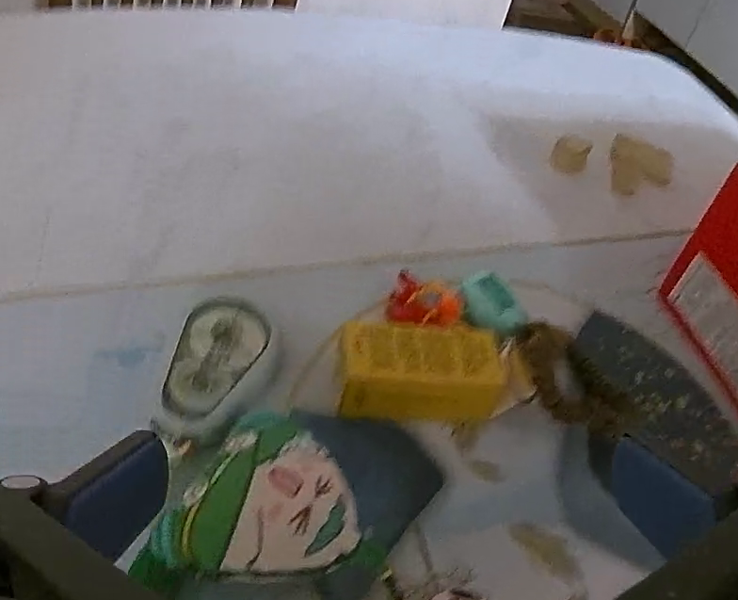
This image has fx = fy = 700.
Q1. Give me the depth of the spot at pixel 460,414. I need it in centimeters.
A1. About 31.8 cm.

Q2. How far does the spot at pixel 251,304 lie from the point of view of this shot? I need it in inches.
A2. About 12.8 in.

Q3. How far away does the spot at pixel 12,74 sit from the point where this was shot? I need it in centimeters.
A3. About 43.5 cm.

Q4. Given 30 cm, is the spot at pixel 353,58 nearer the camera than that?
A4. No.

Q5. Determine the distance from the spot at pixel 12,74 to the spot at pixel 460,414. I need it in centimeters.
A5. About 37.9 cm.

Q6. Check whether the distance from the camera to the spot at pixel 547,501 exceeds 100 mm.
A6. Yes.

